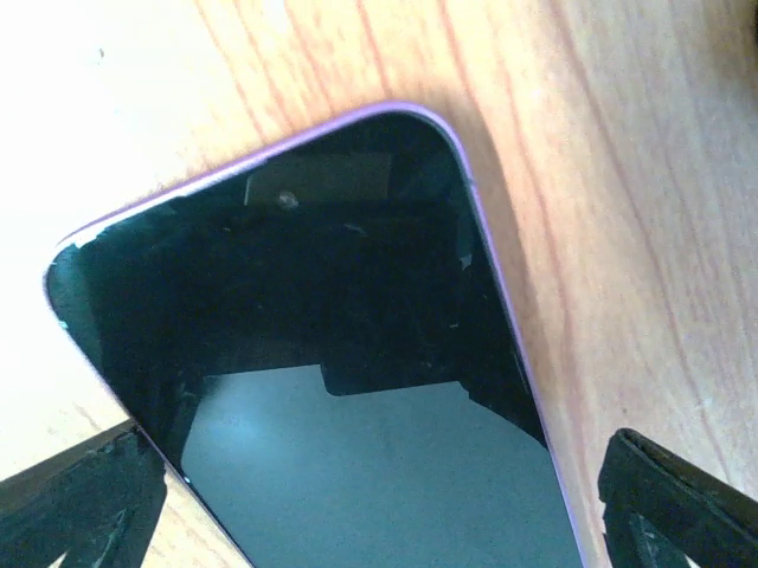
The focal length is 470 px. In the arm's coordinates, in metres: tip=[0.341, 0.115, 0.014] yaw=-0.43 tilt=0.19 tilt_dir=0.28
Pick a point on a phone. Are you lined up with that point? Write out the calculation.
Phone: pixel (296, 316)
Spot straight below the gripper: (383, 428)
Offset right in the image ≈ -0.015 m
Offset up in the image ≈ 0.028 m
Image right, in the arm's axes = (cos(yaw), sin(yaw)) = (cos(-0.43), sin(-0.43)) = (0.909, -0.417)
Image up, in the arm's axes = (-sin(yaw), cos(yaw)) = (0.417, 0.909)
Move = offset right × image right + offset up × image up = -0.015 × (0.909, -0.417) + 0.028 × (0.417, 0.909) = (-0.002, 0.032) m
Goal = tip + move = (0.341, 0.115) + (-0.002, 0.032) = (0.339, 0.147) m
Length of the move = √((-0.002)² + 0.032²) = 0.032 m
Lined up (within 0.02 m)? 0.032 ≥ 0.02, so no
